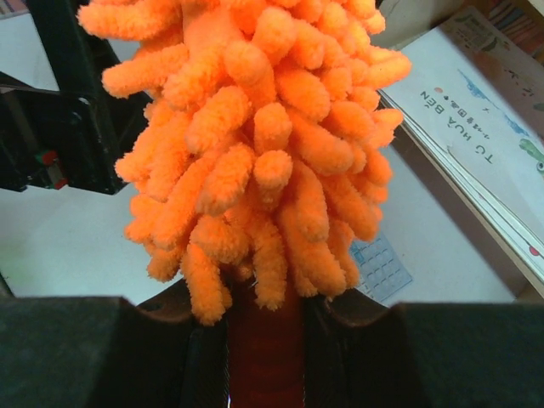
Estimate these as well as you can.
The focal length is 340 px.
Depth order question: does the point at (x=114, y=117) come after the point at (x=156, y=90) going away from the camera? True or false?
True.

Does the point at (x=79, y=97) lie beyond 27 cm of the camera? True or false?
False.

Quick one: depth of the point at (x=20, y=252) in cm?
Approx. 29.5 cm.

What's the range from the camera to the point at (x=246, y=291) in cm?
Approx. 8.8 cm.

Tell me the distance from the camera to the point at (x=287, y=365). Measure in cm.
Approx. 9.4 cm.

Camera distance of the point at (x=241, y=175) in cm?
Approx. 7.2 cm.

